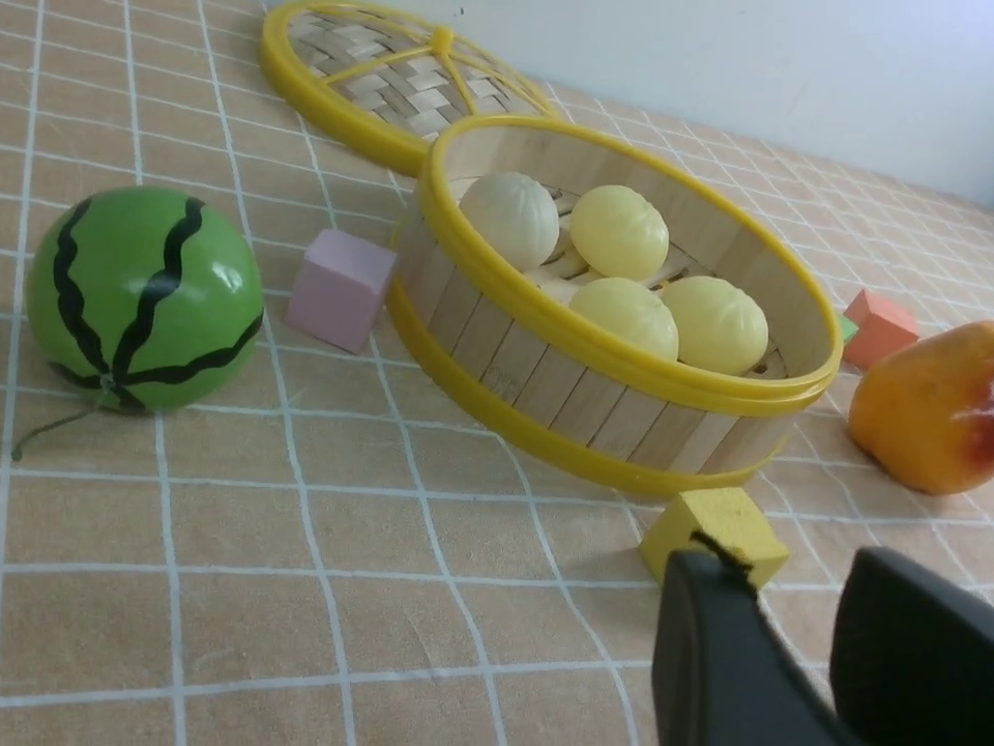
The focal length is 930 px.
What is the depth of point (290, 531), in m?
0.32
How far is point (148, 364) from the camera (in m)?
0.29
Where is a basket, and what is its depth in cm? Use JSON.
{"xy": [660, 428], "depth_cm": 38.7}
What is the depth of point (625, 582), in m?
0.36
